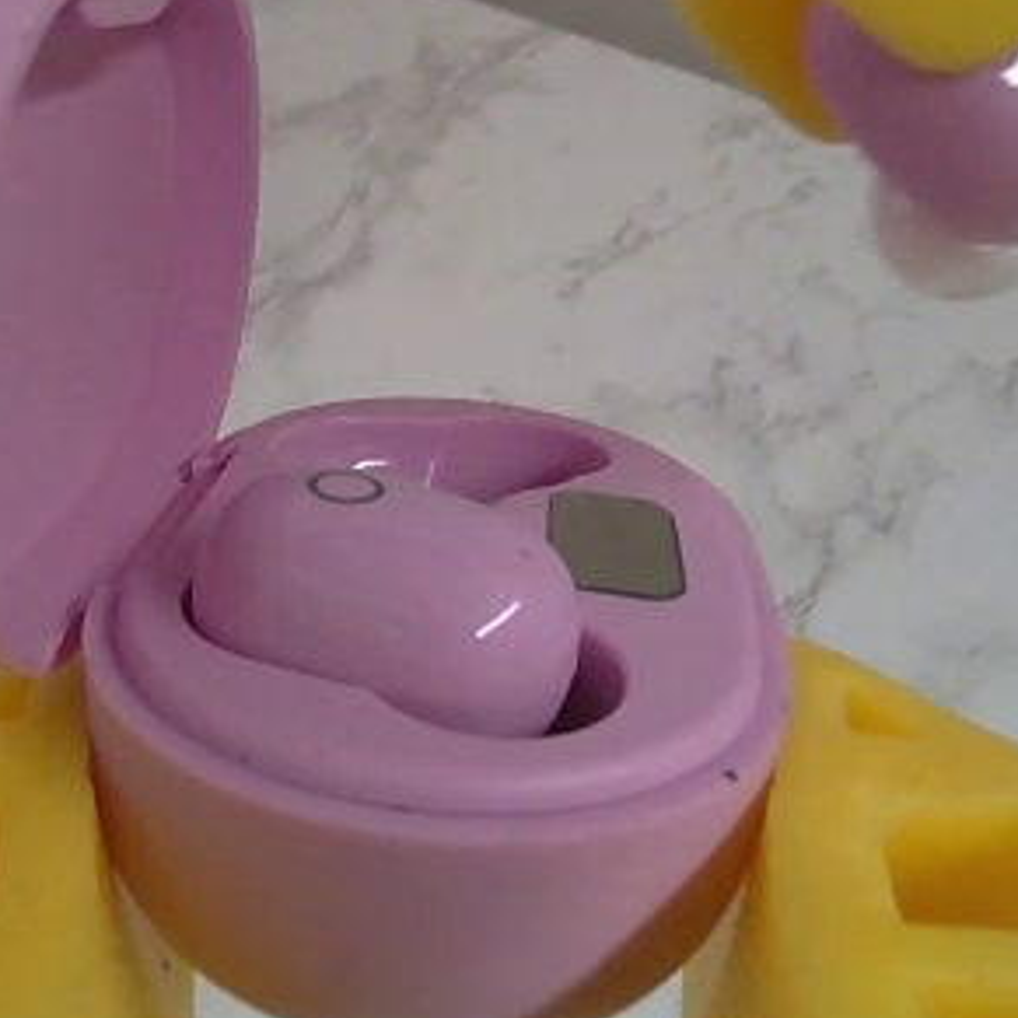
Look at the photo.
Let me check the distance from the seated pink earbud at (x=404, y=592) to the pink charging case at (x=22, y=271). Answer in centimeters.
3.2 centimeters
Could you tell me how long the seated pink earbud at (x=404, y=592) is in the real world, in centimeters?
2.0 centimeters
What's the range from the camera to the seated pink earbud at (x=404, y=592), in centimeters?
6.8 centimeters
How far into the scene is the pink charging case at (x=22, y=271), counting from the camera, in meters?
0.083 meters
